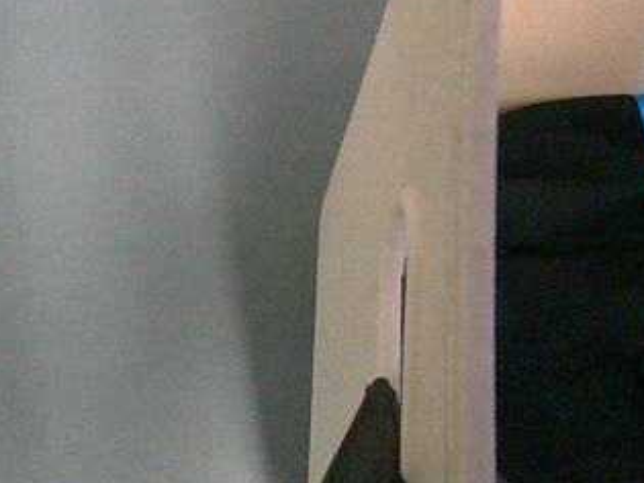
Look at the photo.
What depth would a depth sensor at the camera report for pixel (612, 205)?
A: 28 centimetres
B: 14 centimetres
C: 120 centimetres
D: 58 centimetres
A
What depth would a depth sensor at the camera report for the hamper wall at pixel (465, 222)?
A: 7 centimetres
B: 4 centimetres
A
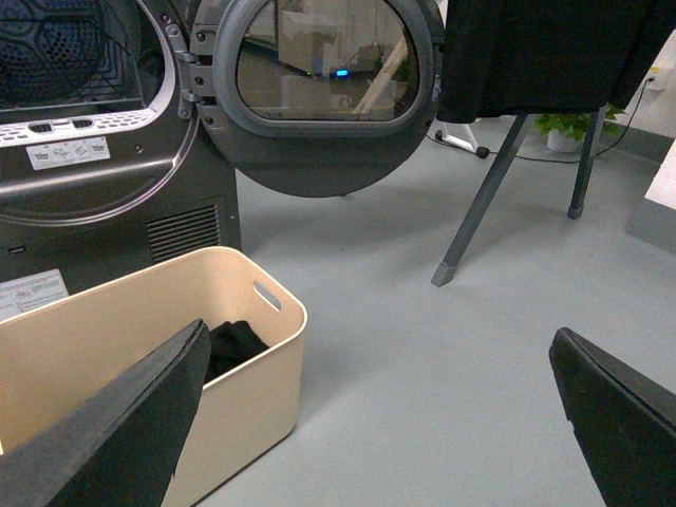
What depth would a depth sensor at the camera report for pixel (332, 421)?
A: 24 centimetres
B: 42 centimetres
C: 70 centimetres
C
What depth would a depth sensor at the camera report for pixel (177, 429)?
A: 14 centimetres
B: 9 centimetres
B
